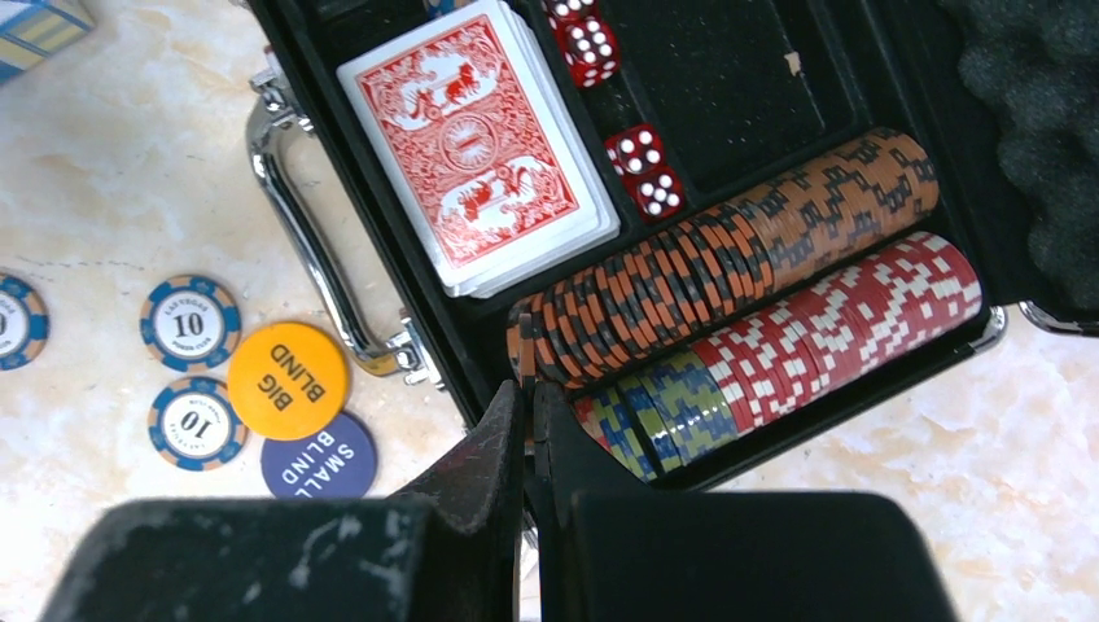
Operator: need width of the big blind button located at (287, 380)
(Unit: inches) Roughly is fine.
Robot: I'd say 2in.
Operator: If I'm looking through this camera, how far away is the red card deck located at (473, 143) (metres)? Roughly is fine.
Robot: Maybe 0.20m.
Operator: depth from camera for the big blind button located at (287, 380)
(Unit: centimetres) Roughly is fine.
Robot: Roughly 23cm.
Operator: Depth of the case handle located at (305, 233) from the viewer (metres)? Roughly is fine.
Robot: Estimated at 0.22m.
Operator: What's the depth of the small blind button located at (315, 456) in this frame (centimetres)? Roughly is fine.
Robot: I'd say 24cm.
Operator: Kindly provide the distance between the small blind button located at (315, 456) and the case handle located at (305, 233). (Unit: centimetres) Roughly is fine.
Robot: Straight line: 9cm.
